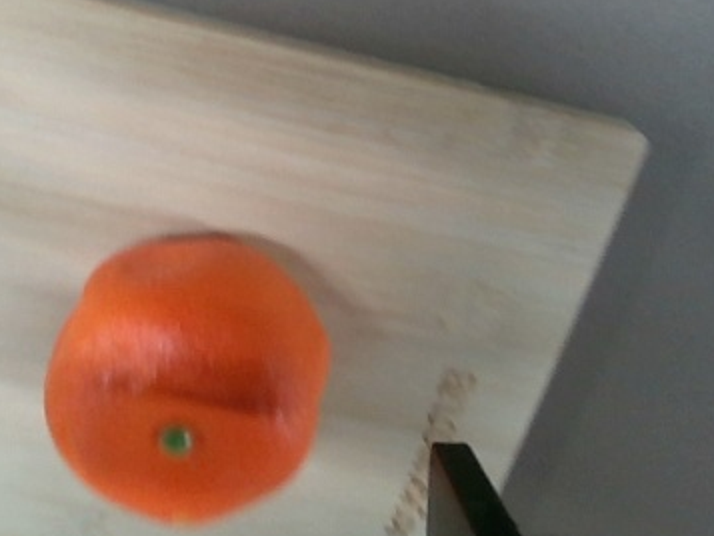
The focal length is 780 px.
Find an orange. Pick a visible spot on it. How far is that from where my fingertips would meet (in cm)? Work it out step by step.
Where the fingertips would meet: pixel (201, 483), depth ≈ 16.4 cm
Orange: pixel (187, 377), depth ≈ 18.2 cm
Ahead = object depth - fingertip depth = 18.2 - 16.4 = 1.8 cm
Right of the fingertips ≈ -0.5 cm
Down from the fingertips ≈ -1.9 cm
Total distance = √(ahead² + right² + down²) = √(1.8² + (-0.5)² + (-1.9)²) = 2.7 cm
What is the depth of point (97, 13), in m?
0.207
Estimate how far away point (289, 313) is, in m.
0.197
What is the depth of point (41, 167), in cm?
22.2
